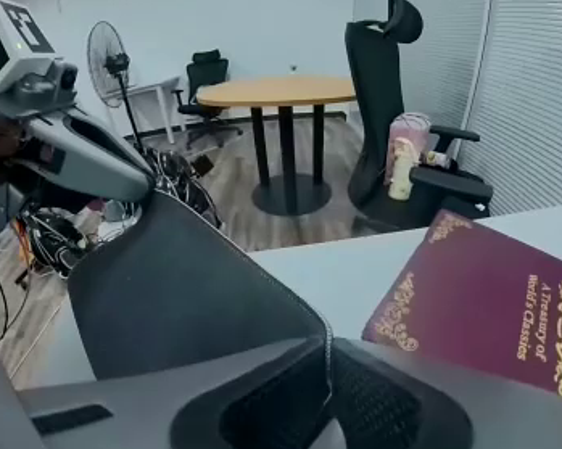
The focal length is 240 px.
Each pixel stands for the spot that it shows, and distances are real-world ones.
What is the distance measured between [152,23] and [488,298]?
366.9 centimetres

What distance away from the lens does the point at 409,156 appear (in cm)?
71.8

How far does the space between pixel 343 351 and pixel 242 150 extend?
2.495m

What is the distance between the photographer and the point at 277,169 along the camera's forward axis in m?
2.041

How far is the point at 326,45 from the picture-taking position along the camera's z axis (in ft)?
8.152

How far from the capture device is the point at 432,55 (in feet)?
3.603

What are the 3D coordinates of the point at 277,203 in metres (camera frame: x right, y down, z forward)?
(-0.024, -0.139, 1.630)

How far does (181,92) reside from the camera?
2375 mm

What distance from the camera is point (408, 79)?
1.429 meters

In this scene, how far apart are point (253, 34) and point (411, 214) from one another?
2879 millimetres

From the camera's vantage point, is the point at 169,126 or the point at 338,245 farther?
the point at 169,126

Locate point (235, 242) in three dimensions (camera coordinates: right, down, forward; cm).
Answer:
(-25.9, 10.1, 141.1)

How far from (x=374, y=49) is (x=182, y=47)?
2823mm

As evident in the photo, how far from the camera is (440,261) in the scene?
145mm

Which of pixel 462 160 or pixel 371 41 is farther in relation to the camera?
pixel 462 160

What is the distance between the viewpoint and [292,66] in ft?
4.966

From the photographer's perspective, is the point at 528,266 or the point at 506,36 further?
the point at 506,36

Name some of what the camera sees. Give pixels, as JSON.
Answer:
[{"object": "mat", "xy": [185, 279]}]
